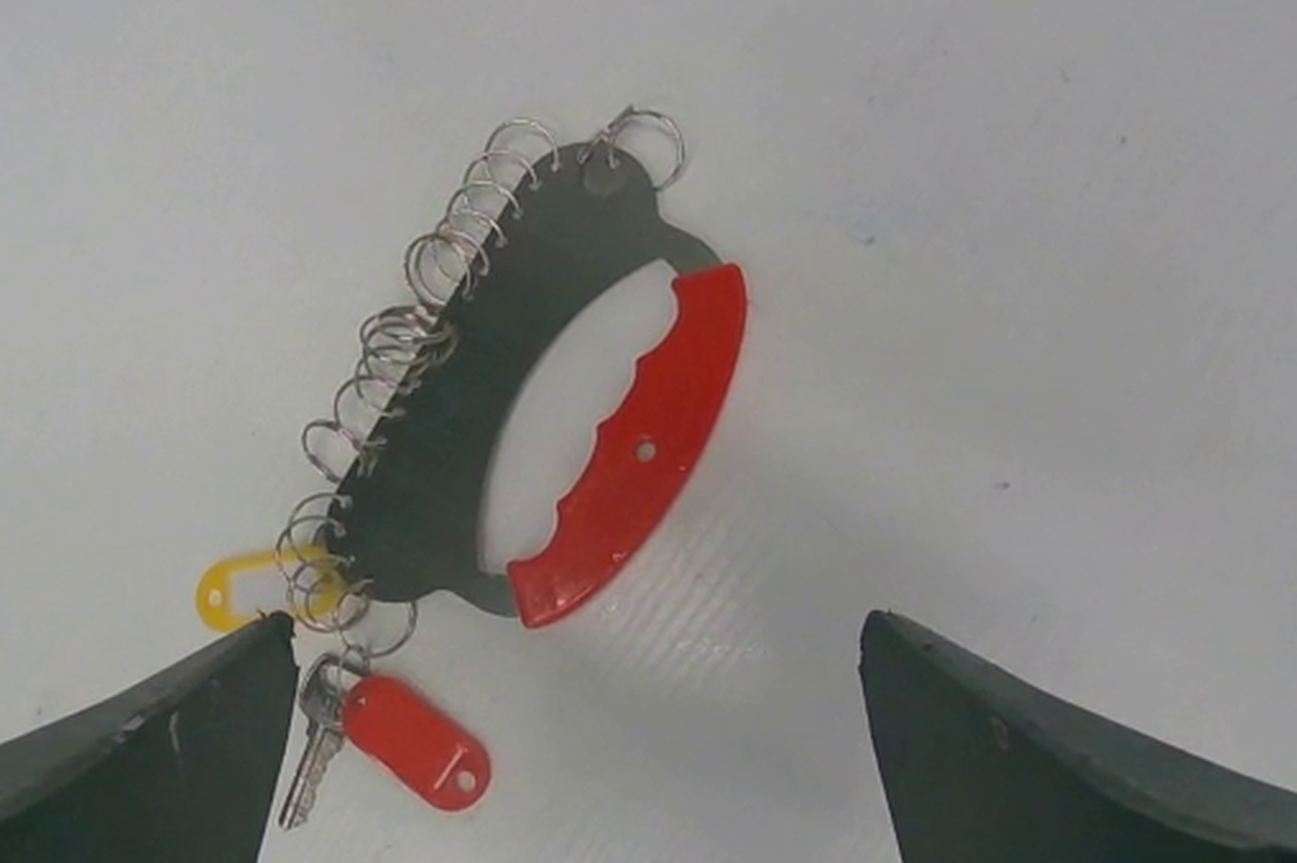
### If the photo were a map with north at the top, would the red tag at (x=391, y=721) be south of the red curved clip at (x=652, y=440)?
yes

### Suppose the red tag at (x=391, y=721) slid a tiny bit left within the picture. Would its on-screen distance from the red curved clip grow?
yes

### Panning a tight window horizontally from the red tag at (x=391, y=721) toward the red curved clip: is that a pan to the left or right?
right

